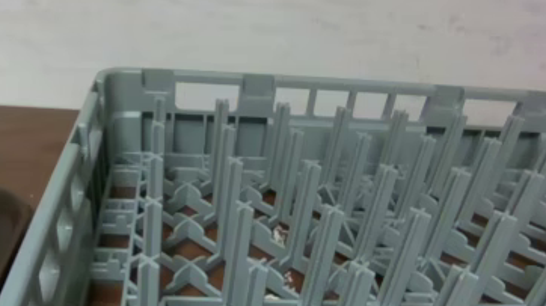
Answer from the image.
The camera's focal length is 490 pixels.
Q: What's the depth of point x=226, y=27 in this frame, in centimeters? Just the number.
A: 57.0
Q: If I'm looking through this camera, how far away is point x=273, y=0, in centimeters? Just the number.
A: 56.4
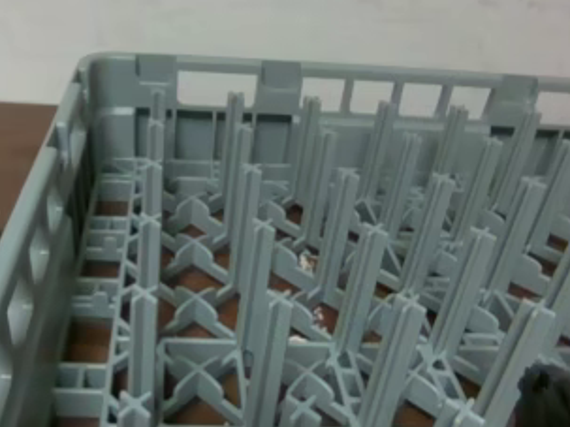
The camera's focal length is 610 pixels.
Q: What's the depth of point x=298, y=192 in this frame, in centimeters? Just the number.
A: 34.1
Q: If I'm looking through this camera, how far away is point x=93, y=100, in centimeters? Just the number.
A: 29.9
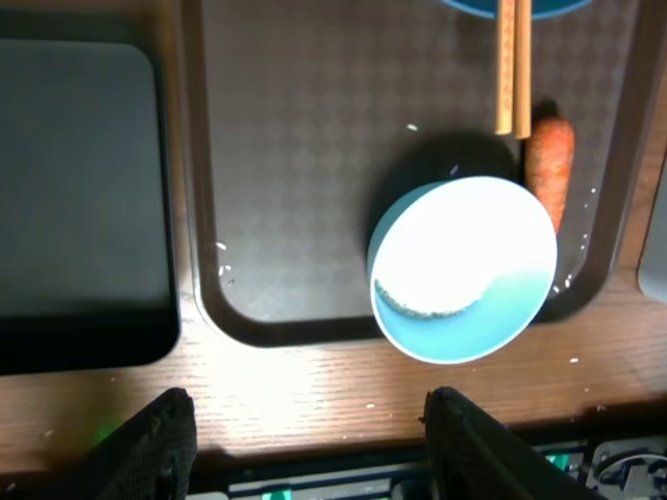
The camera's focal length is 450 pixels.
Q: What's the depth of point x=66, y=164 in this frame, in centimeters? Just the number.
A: 24.7
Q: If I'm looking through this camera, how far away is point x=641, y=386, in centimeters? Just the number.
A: 41.3
